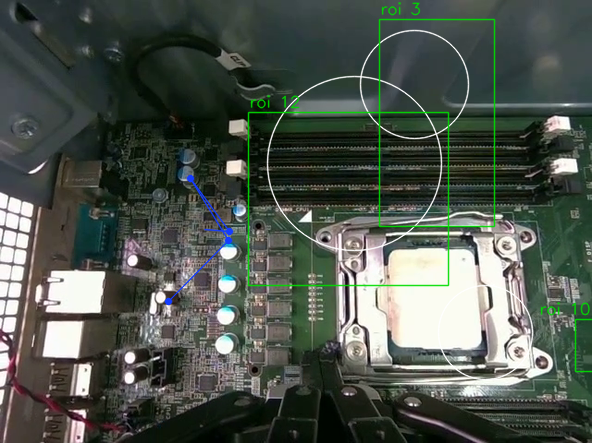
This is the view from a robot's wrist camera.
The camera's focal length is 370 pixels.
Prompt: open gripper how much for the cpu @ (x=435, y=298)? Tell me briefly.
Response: Best guess: 4.0 cm.

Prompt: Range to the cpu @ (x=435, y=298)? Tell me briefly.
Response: 16.1 cm from the camera.

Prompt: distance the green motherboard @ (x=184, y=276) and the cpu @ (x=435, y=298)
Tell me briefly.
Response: Close to 11.6 cm.

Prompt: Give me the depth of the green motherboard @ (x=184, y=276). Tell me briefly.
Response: Depth: 17.5 cm.

